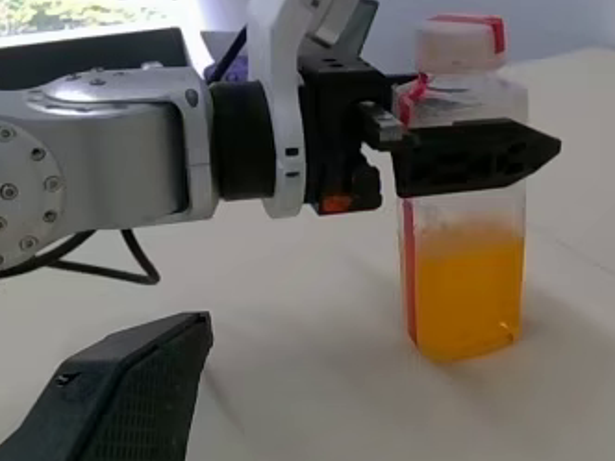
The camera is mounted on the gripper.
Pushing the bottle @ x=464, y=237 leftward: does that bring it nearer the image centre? Yes
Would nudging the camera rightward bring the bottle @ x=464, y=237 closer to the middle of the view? Yes
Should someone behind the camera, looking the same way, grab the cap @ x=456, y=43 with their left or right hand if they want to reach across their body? Left
